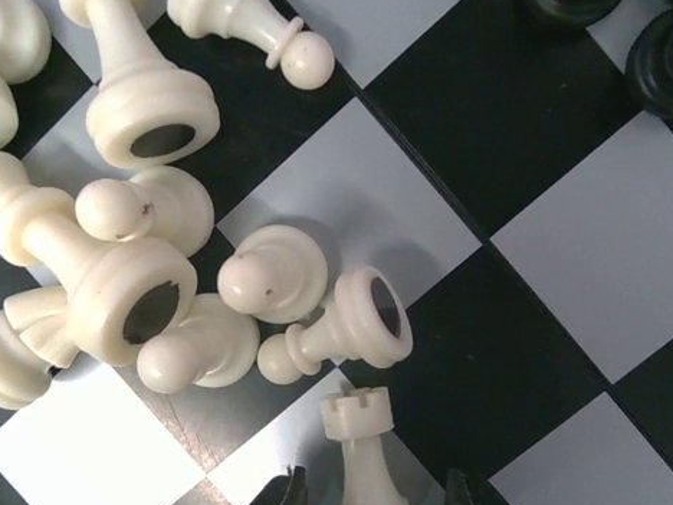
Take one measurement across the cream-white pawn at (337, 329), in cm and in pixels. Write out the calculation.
Real span: about 2.4 cm
Edges: (258, 356), (403, 308)
Span in the image = sqrt((403 - 258)^2 + (356 - 308)^2) = 153 px
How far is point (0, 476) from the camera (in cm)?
10.5
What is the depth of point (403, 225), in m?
0.092
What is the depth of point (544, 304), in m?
0.091
